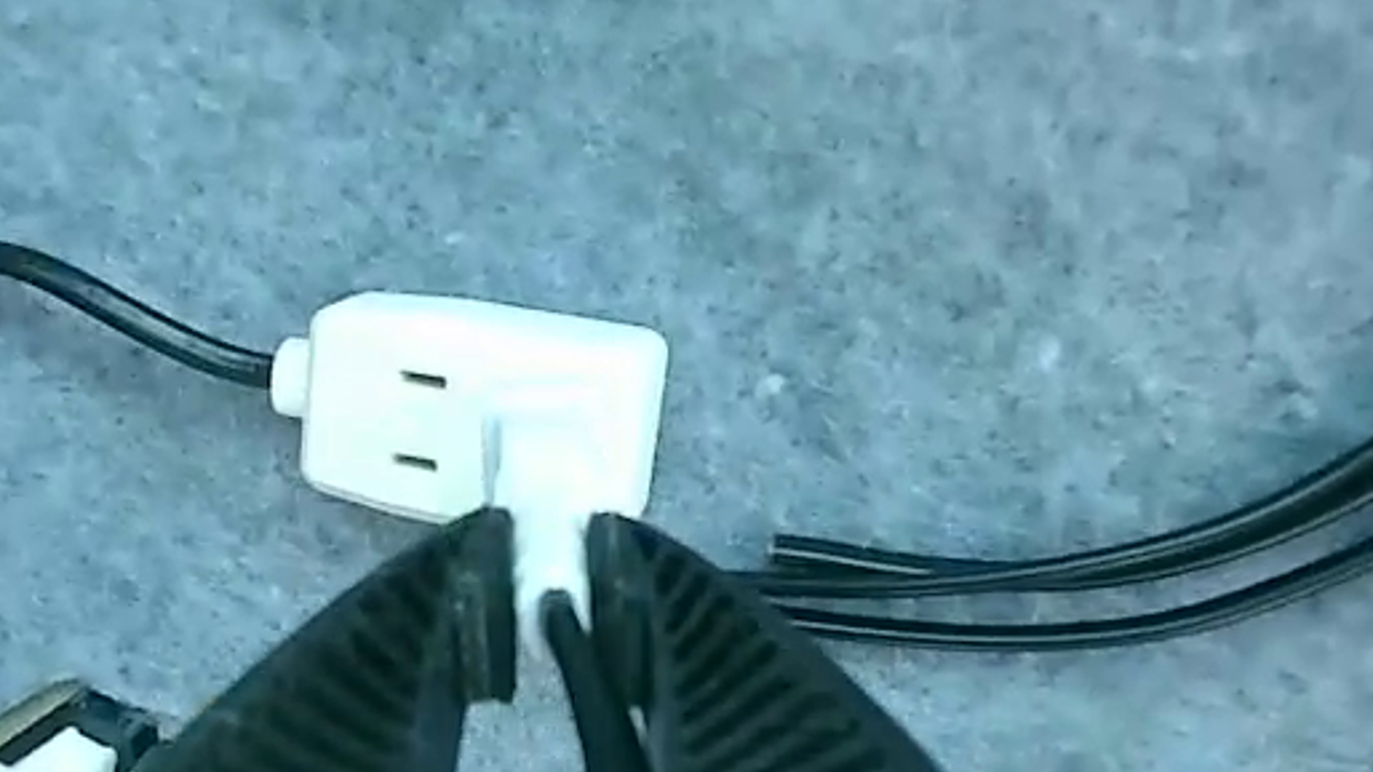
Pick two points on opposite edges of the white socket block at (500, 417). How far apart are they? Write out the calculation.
Actual size: about 5.8 cm
Opposite edges: (270, 385), (656, 440)
Size in pixels = sqrt((656 - 270)^2 + (440 - 385)^2) = 390 px
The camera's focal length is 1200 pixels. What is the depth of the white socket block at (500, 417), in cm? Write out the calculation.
Depth = focal length * actual size / size in pixels = 1200 * 5.8 / 390 = 17.8 cm
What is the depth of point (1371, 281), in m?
0.158
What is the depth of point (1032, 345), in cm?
16.7
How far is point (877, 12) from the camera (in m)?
0.164
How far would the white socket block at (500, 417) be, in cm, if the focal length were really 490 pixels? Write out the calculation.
Depth = focal length * actual size / size in pixels = 490 * 5.8 / 390 = 7.3 cm
